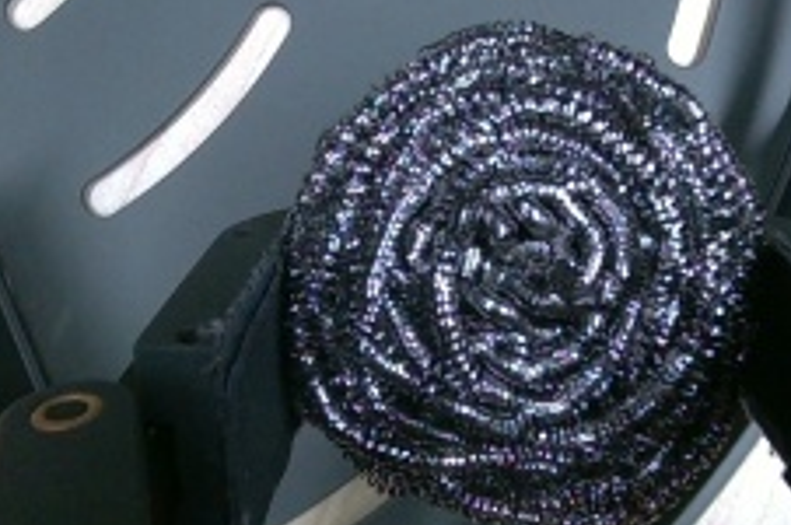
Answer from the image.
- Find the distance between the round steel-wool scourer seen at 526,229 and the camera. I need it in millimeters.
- Estimated at 83 millimeters.
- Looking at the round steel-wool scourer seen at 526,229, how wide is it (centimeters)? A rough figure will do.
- 5 centimeters wide.
